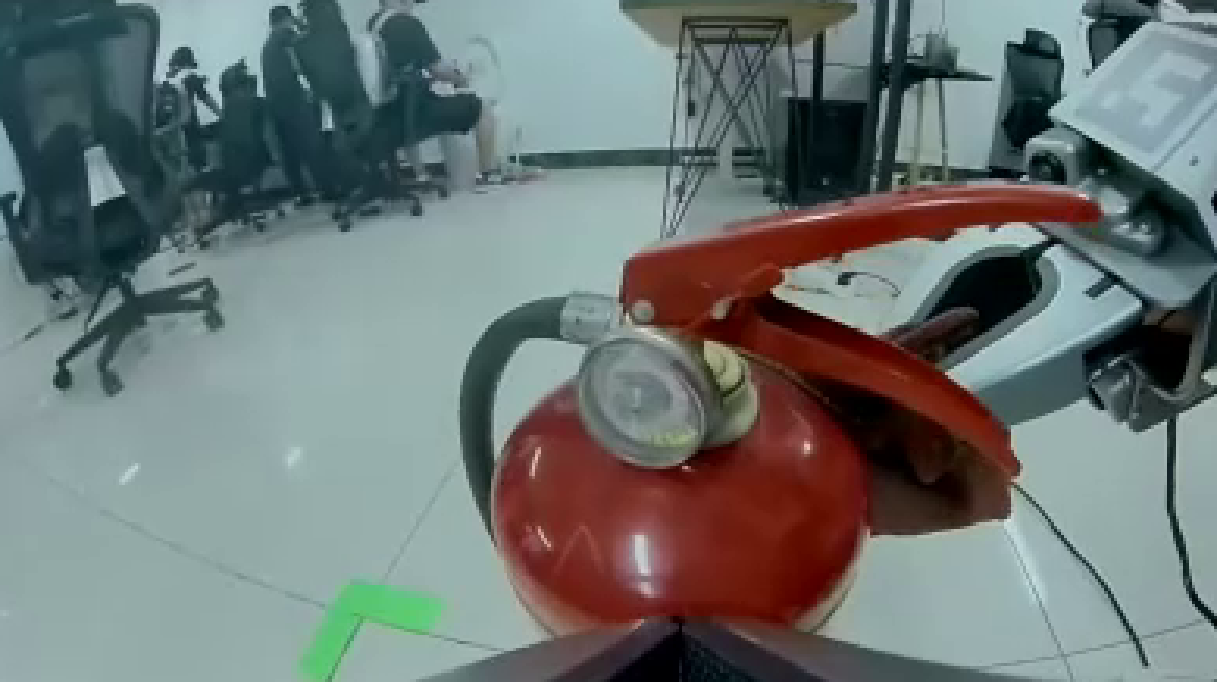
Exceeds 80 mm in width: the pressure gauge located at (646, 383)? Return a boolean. False
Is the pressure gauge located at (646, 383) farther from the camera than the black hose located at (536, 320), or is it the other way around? The black hose
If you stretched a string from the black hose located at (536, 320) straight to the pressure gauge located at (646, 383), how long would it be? Approximately 54 mm
